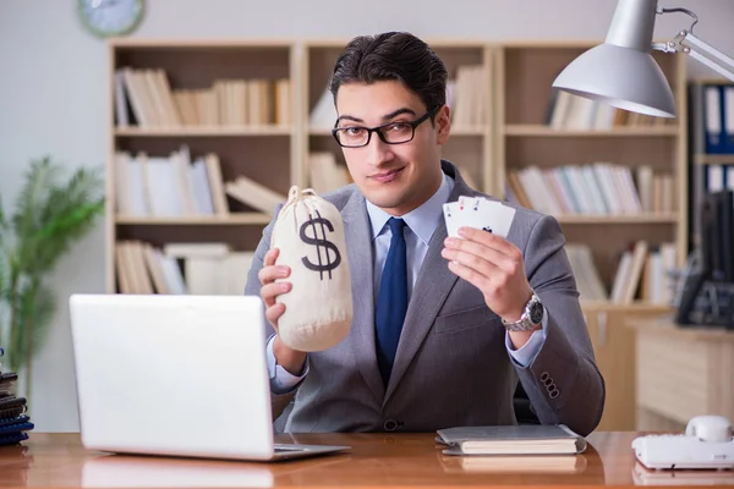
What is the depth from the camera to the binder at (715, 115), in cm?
597.9
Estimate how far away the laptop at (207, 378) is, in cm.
236.2
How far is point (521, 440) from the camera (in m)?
2.421
